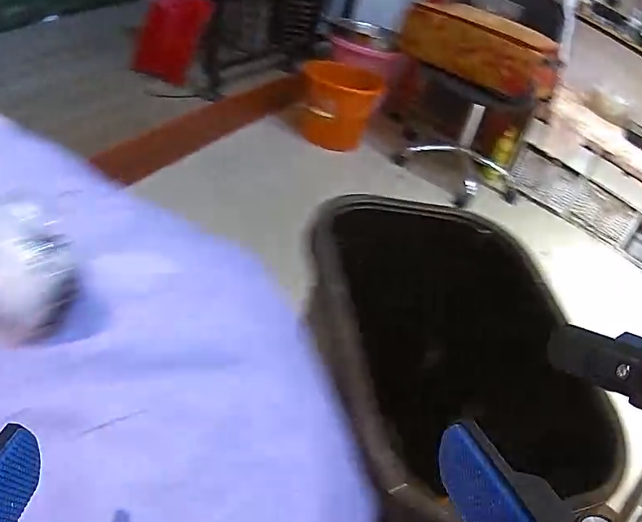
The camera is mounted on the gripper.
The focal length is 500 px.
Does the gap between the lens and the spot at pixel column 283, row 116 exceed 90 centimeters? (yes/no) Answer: Yes
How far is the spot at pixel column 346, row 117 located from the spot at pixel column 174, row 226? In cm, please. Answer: Around 154.4 centimeters, point to point.
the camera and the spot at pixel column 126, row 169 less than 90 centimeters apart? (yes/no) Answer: No
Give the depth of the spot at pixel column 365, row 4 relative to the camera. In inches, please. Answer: Maybe 86.9 inches.
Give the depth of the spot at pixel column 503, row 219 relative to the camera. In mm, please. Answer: The spot at pixel column 503, row 219 sits about 1770 millimeters away.
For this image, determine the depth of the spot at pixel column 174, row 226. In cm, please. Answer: I'd say 28.5 centimeters.
